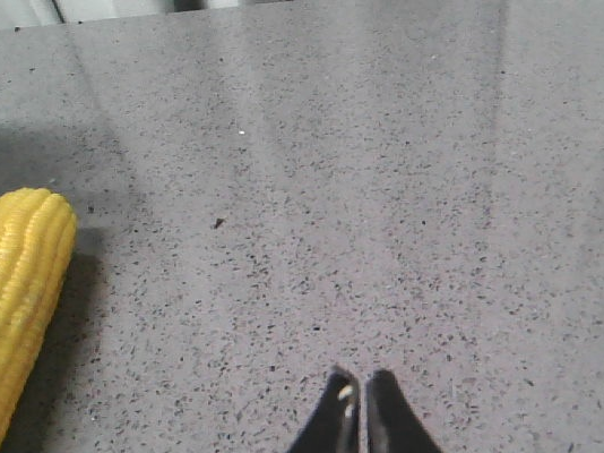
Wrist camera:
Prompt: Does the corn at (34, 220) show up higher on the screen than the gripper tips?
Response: Yes

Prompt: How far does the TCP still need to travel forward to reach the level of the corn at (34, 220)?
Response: 15.0 centimeters

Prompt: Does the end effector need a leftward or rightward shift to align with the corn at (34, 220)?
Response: Left

